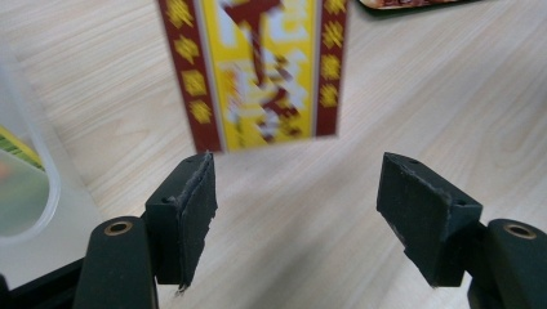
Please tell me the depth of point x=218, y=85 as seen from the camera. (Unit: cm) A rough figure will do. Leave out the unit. 11
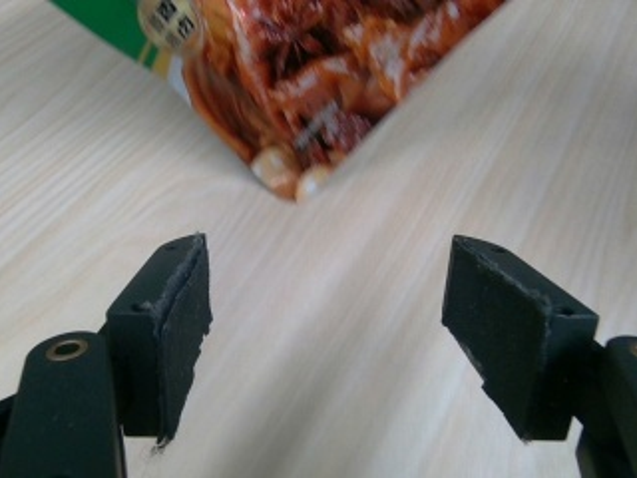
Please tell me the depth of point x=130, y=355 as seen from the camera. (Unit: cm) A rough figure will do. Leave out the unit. 7
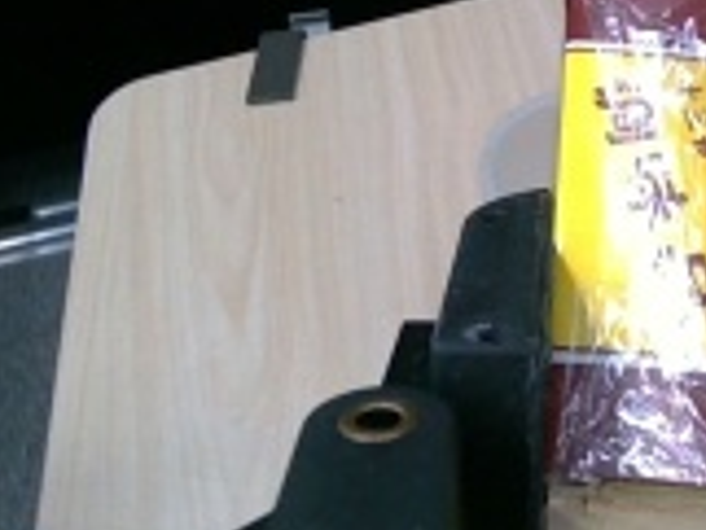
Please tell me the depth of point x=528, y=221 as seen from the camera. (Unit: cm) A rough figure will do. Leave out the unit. 9
